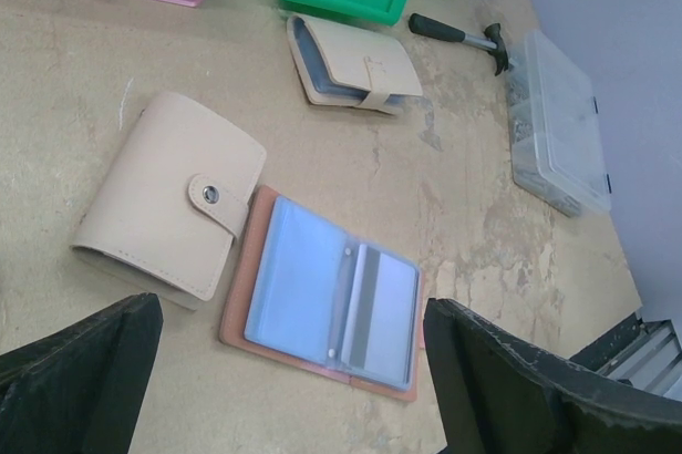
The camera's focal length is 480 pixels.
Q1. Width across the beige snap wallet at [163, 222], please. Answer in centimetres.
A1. 7.6cm

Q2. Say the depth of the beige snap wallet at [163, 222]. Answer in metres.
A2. 0.242m

